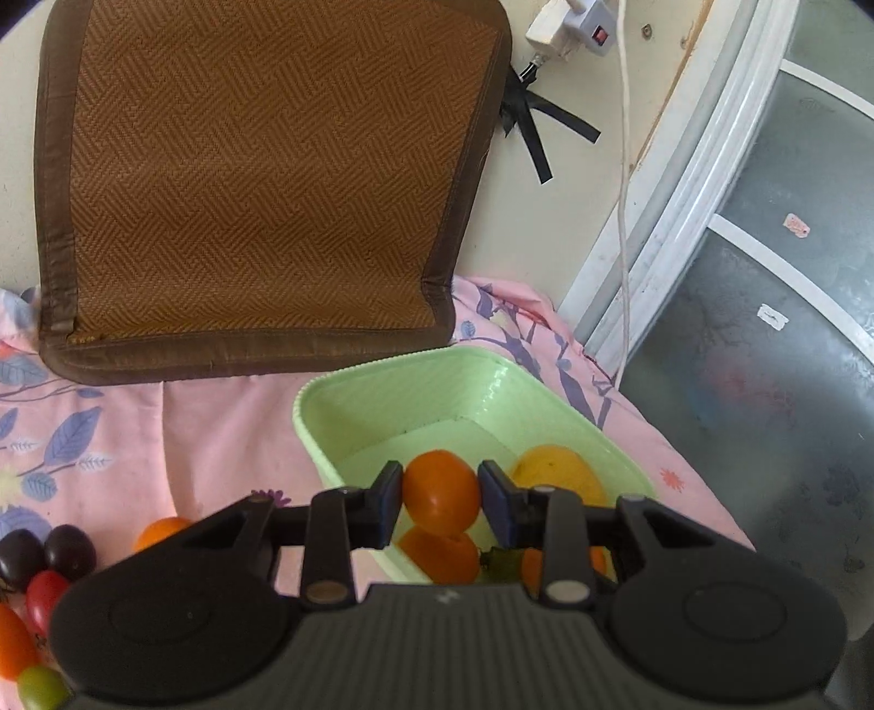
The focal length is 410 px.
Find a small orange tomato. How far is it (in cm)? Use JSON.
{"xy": [441, 489], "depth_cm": 14.0}
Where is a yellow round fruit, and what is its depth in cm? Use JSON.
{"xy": [547, 464], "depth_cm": 19.9}
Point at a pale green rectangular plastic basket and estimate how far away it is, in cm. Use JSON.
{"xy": [471, 403], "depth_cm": 29.4}
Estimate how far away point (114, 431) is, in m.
0.171
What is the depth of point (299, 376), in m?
0.281
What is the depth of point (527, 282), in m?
0.527
